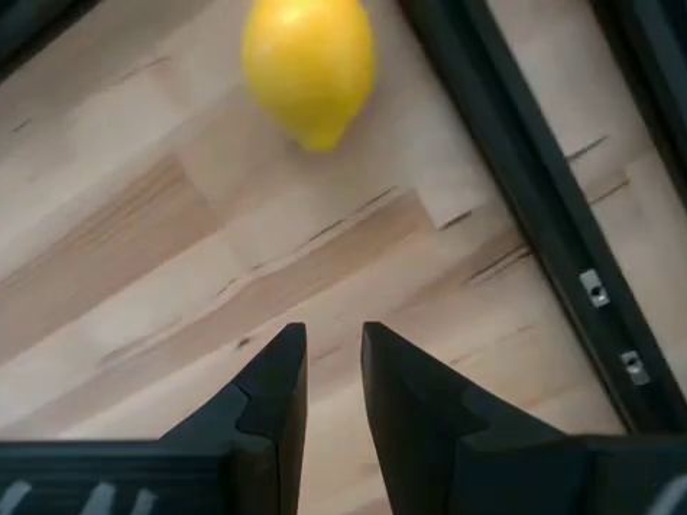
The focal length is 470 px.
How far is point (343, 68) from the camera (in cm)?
14.6
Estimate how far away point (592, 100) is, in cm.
17.1
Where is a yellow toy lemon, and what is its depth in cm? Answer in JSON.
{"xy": [307, 51], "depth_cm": 14.5}
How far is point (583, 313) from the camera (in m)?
0.173
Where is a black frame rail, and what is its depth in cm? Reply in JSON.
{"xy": [464, 45], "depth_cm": 15.6}
